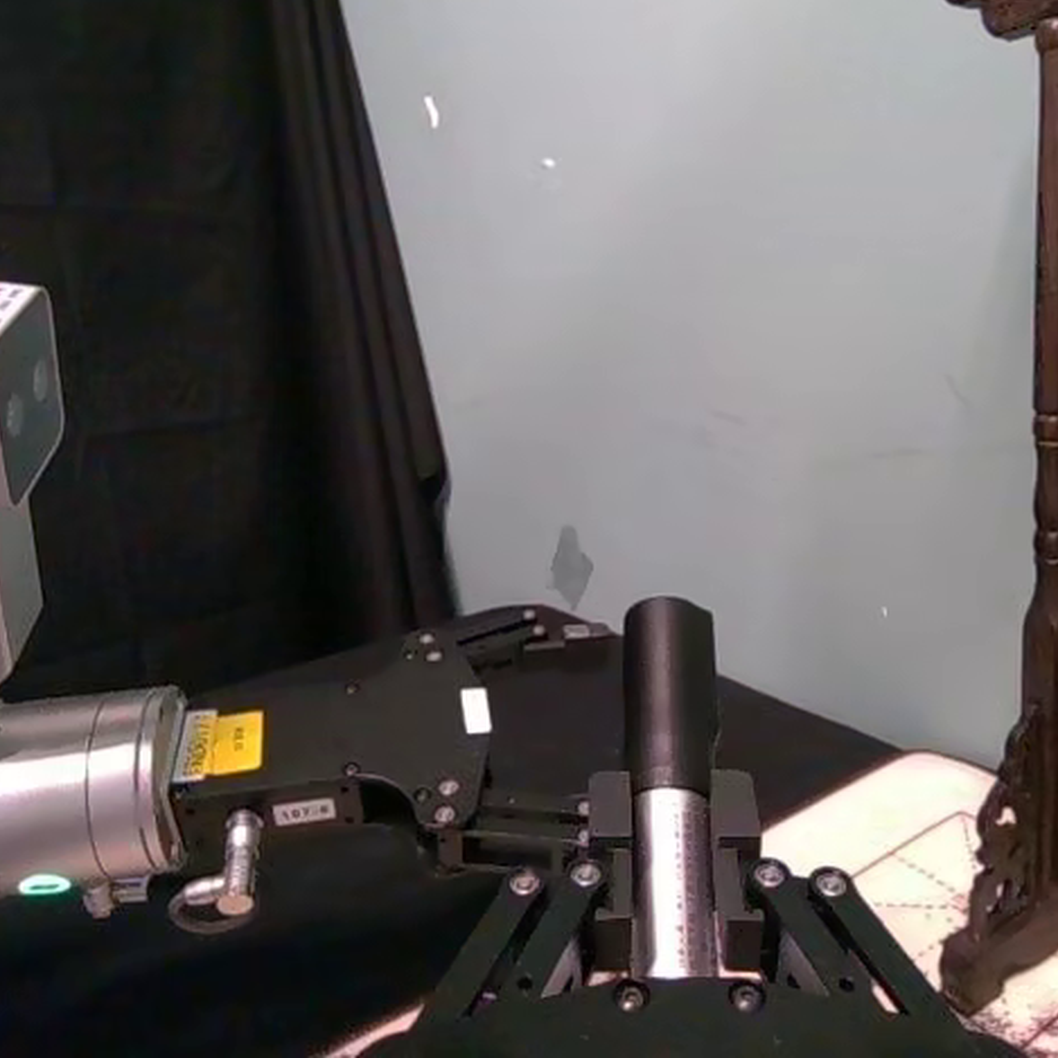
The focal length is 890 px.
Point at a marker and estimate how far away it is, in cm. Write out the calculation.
Pixel: (671, 720)
Edge pixels: (631, 787), (710, 787)
Apparent size = 710 - 631 = 79 px
True size: about 1.4 cm
Depth = focal length * true size / apparent size = 890 * 1.4 / 79 = 15.8 cm
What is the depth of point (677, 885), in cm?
14.7
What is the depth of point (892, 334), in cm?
46.1
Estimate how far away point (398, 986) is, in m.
0.35
